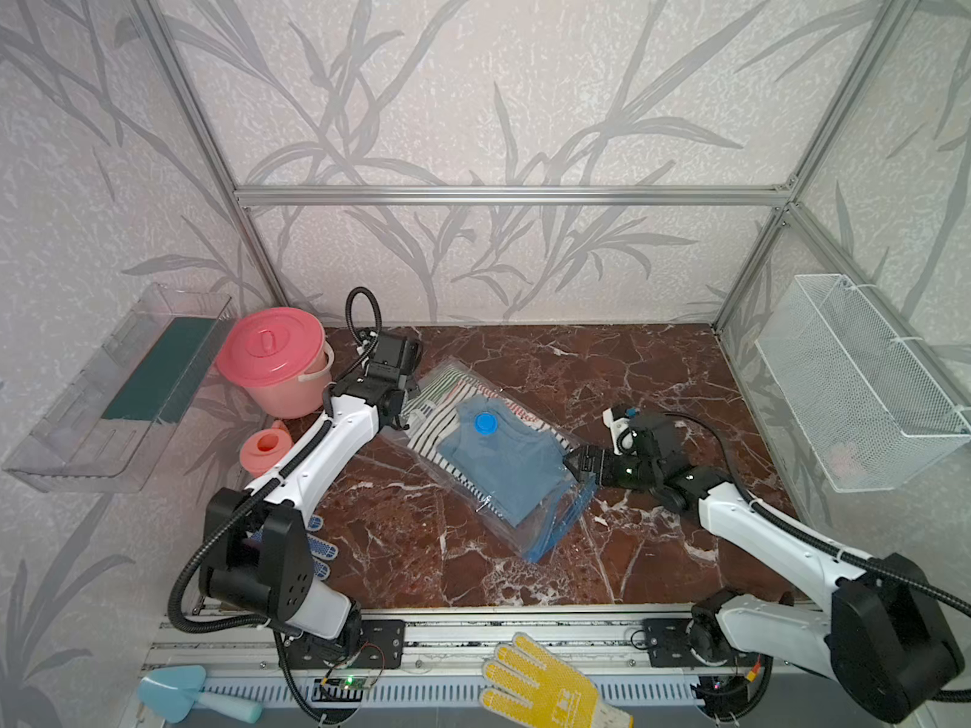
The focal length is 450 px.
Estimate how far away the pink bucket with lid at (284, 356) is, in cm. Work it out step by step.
True span ≈ 18.8 cm
Edge pixels: (249, 387), (320, 325)
Apparent span = √((320 − 249)² + (387 − 325)²) = 94 px
Depth = focal length × true span / apparent span = 450 × 18.8 / 94 = 90.0 cm
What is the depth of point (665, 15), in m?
0.740
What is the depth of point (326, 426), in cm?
54.1
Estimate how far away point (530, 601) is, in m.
0.800
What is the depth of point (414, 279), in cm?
116.1
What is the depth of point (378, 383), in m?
0.621
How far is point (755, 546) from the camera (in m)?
0.528
